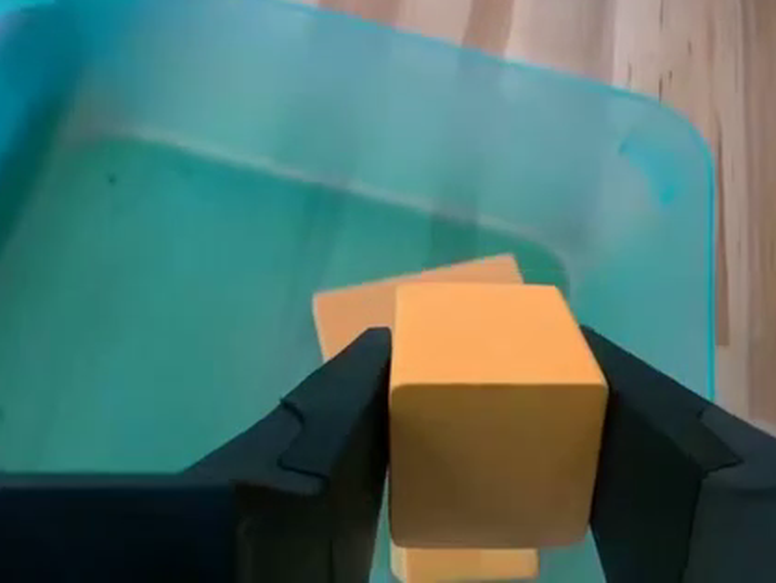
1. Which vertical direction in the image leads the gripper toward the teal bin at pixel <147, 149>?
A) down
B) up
B
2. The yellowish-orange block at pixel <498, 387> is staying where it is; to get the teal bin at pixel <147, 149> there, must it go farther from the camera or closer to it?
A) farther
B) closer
B
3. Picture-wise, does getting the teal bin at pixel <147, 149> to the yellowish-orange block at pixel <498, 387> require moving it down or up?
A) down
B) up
A
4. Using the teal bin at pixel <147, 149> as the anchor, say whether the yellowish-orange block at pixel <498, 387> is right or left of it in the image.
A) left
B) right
B
